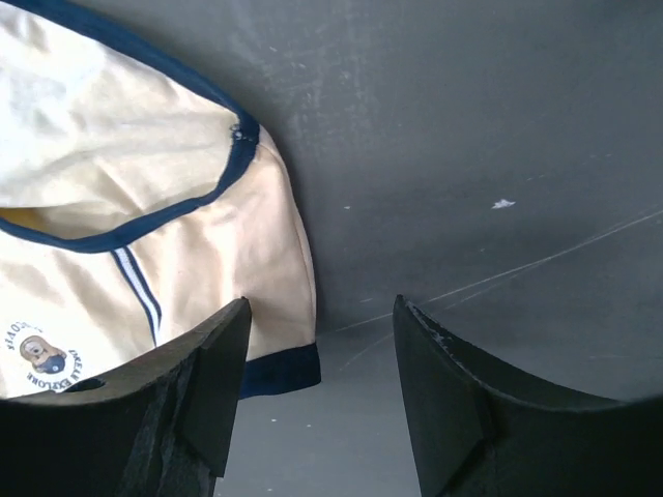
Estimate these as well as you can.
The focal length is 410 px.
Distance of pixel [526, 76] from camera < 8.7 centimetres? no
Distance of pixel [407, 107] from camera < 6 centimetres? no
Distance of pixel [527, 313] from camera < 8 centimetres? no
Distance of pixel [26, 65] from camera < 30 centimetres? yes
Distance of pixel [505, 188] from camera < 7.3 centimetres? no
